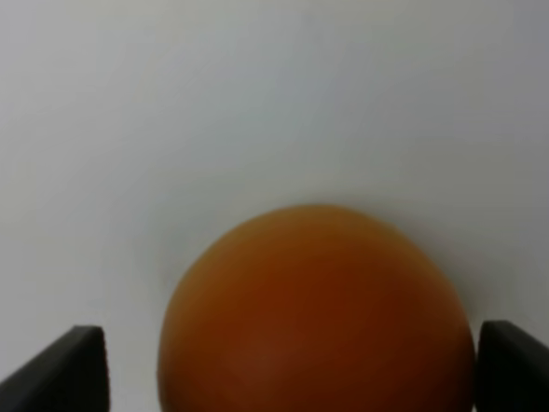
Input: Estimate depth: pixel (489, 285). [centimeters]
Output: 14.4 centimeters.
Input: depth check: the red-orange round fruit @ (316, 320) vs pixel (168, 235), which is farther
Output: Pixel (168, 235).
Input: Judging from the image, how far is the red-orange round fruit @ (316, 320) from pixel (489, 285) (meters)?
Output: 0.064 meters.
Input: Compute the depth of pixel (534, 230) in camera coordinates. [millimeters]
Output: 140 millimeters.
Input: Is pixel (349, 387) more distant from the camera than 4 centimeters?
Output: Yep.
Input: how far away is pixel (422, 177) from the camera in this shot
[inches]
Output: 5.5 inches.
